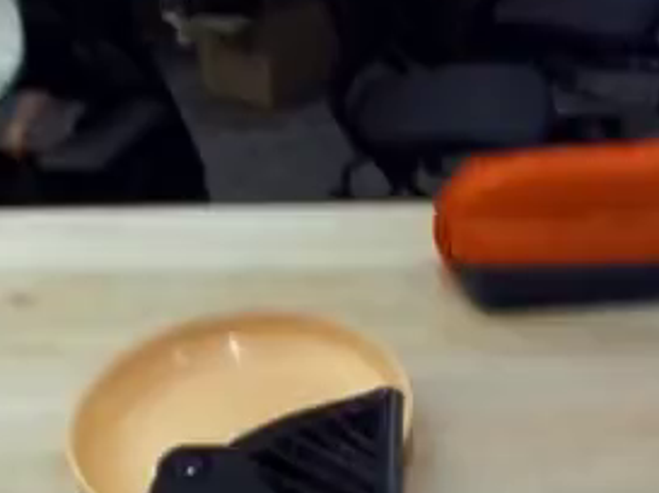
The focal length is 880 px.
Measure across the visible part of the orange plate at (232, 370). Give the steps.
Physical size: about 17.9 cm
Edges: (67, 454), (387, 351)
Apparent size = sqrt((387 - 67)^2 + (454 - 351)^2) = 336 px
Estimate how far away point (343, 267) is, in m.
0.62
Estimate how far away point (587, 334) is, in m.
0.55
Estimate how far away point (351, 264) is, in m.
0.62
